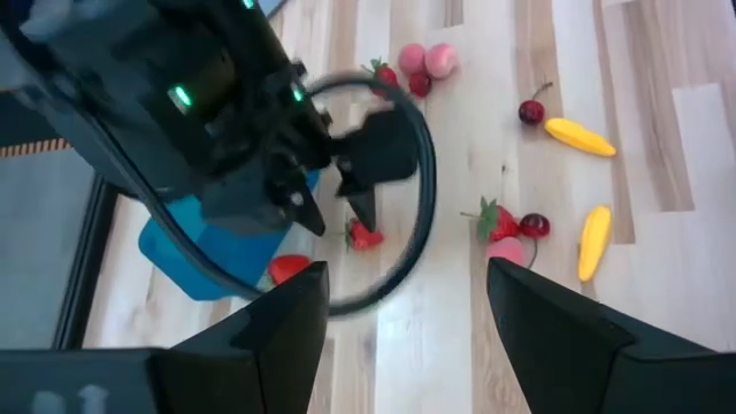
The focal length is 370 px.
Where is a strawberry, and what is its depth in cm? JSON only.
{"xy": [369, 242], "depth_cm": 36.6}
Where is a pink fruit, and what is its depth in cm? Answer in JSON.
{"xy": [441, 59], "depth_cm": 38.3}
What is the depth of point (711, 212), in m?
0.292
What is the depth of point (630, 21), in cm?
35.3
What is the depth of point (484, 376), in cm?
31.5
